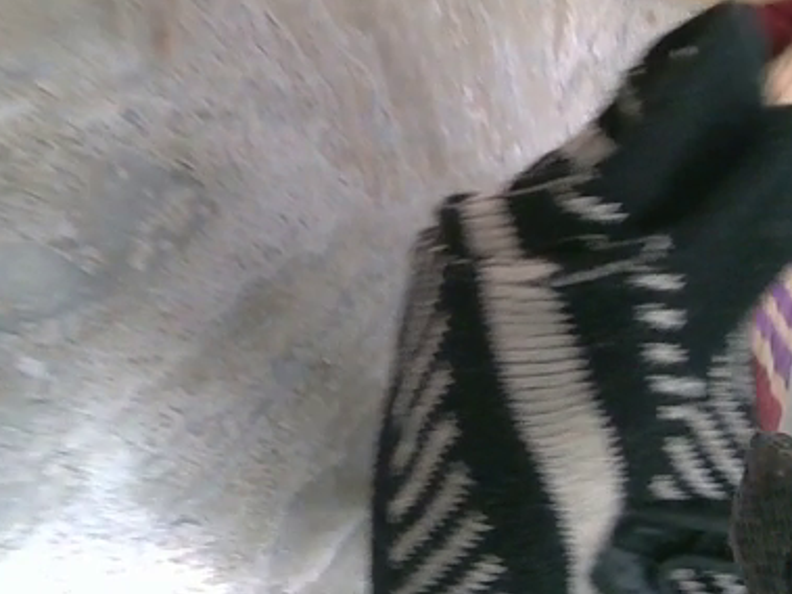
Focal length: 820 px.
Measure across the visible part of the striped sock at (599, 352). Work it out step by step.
Real span ~ 6.2 cm
Edges: (411, 286), (752, 406)
Span in pixels = sqrt((752 - 411)**2 + (406 - 286)**2) = 361 px
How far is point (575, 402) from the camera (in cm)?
11.3
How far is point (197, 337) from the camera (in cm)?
17.1
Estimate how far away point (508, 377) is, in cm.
11.4
